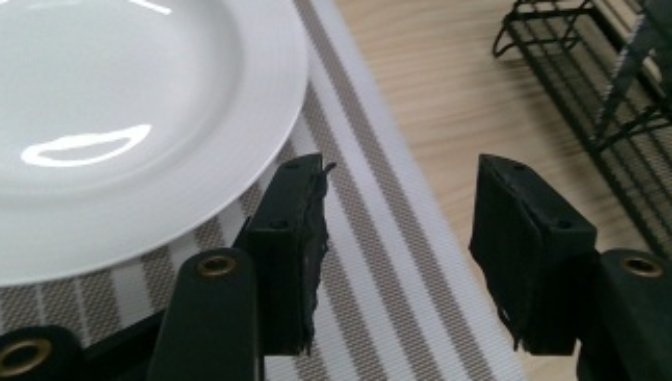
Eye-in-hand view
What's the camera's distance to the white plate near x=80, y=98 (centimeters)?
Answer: about 21.1 cm
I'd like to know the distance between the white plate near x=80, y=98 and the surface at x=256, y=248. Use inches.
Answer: about 7.0 in
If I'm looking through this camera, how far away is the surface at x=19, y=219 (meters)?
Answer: about 0.161 m
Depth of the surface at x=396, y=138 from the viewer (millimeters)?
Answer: about 244 mm
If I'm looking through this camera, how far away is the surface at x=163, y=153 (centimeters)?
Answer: about 20.3 cm
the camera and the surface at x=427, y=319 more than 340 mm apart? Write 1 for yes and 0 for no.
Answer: 0
